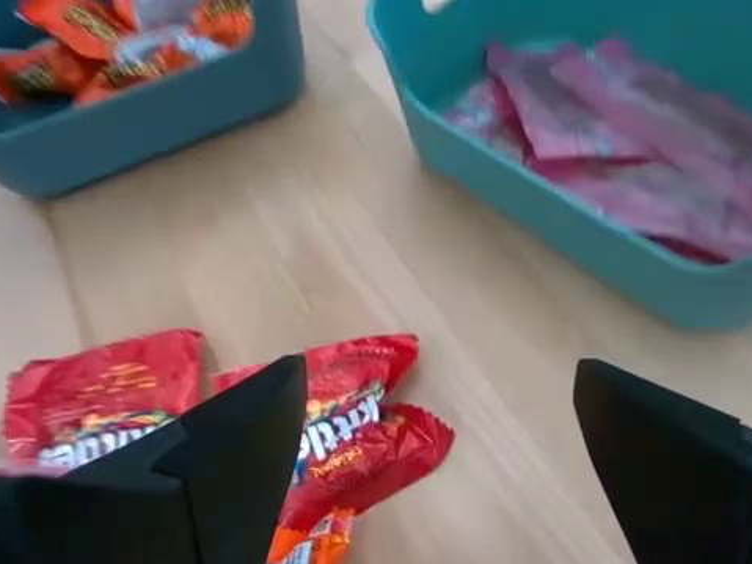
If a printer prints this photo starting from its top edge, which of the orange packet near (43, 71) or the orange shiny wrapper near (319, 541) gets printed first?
the orange packet
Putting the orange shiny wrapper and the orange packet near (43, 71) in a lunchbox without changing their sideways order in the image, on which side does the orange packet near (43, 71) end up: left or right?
left
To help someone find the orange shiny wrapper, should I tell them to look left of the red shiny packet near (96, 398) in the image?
no
